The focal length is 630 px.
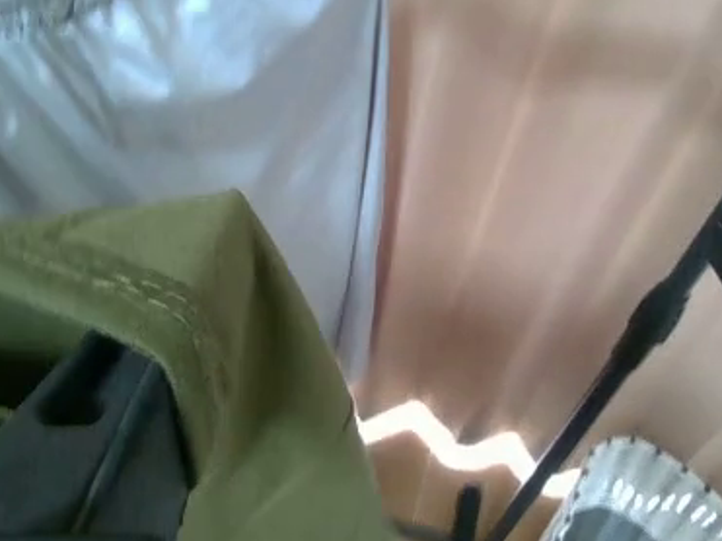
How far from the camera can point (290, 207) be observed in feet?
1.830

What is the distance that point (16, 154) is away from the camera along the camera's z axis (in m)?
0.399

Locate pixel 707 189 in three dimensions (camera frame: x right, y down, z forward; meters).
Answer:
(0.403, -0.094, 0.689)

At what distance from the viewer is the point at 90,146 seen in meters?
0.415

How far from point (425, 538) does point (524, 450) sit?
261mm

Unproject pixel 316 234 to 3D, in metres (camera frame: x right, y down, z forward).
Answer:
(-0.040, -0.034, 0.603)

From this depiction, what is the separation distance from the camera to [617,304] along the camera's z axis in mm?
878

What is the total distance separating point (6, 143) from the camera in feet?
1.287

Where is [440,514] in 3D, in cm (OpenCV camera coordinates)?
(15.1, 45.4, 117.5)

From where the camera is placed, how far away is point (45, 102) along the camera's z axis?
387 mm

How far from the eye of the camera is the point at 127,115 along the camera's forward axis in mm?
412

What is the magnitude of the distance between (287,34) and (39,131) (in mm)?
161

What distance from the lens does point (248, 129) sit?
1.538 ft

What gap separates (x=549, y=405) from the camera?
1.129 meters
